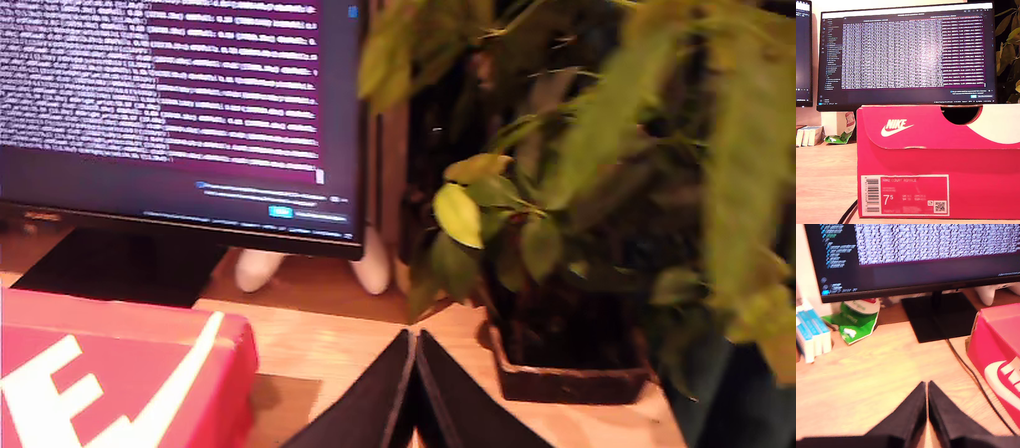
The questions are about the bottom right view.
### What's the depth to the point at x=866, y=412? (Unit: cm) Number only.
41.0

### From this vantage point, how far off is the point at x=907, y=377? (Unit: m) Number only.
0.469

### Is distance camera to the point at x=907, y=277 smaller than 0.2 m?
no

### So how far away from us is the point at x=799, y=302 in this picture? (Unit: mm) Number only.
581

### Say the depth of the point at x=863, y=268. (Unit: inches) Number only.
17.6

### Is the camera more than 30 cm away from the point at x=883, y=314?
yes

